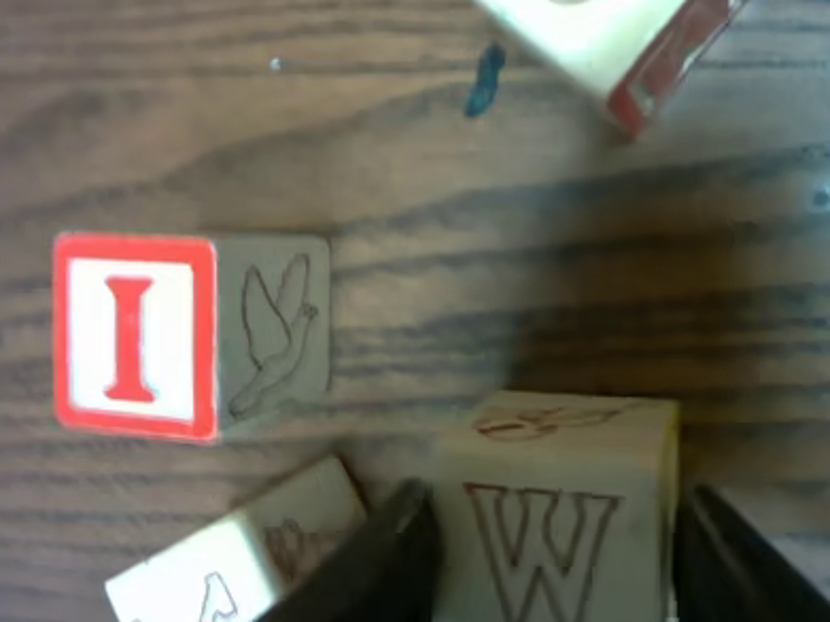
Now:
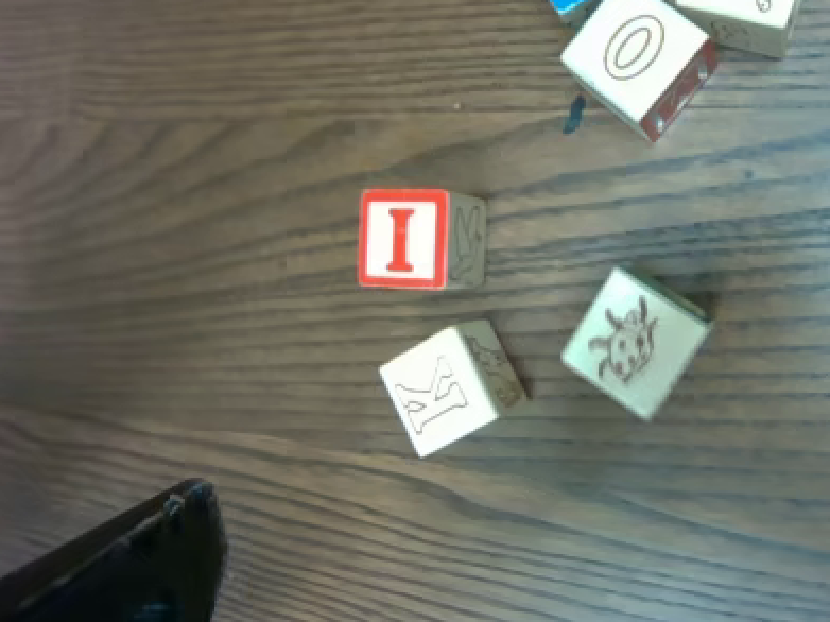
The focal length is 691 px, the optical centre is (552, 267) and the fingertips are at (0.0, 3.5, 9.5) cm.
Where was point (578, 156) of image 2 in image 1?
[494, 158]
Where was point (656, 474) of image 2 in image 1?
out of view
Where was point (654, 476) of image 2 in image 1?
out of view
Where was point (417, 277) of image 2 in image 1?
[161, 414]
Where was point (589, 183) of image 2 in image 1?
[514, 211]
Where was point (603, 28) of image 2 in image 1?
out of view
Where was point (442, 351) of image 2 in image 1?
[215, 564]
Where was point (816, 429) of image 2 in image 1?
out of view
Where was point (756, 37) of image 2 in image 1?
out of view
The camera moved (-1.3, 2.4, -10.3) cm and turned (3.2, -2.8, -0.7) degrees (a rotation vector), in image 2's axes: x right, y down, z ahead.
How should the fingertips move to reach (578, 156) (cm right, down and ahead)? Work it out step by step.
In image 1: (494, 158)
Lens distortion: small
Corrected for the turn = (494, 158) rotated by (-3.2, 2.8, 0.7) degrees = (529, 197)
Shift in x = 529 - 578 = -49 px
Pixels from centre = 529 - 552 = -23 px
Depth = (focal length × move right - pixels from centre × move ahead) / shift = (691 × (-1.3) - (-23) × (-10.3)) / (-49) = (-898.3 - 236.9) / (-49) = -1135.2 / (-49) = 23.2 cm
Right of the camera = (x - centre x) × depth / focal length = (578 - 552) × 23.2 / 691 = 0.9 cm
Down from the camera = (y - centre y) × depth / focal length = (156 - 267) × 23.2 / 691 = -3.7 cm
Offset = (right, down, depth) - fingertips = (0.9, -3.7, 23.2) - (0.0, 3.5, 9.5) = (0.9, -7.2, 13.7) cm
If I closed now, would that point be between the fingertips? no
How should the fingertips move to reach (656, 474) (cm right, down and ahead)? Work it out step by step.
In image 1: out of view, so can't triangulate
Depth ≈ 21.4 cm
Right of the camera = (x - centre x) × depth / focal length = (656 - 552) × 21.4 / 691 = 3.2 cm
Down from the camera = (y - centre y) × depth / focal length = (474 - 267) × 21.4 / 691 = 6.4 cm
Offset = (right, down, depth) - fingertips = (3.2, 6.4, 21.4) - (0.0, 3.5, 9.5) = (3.2, 2.9, 11.9) cm
If I closed now, would that point be between the fingertips? no
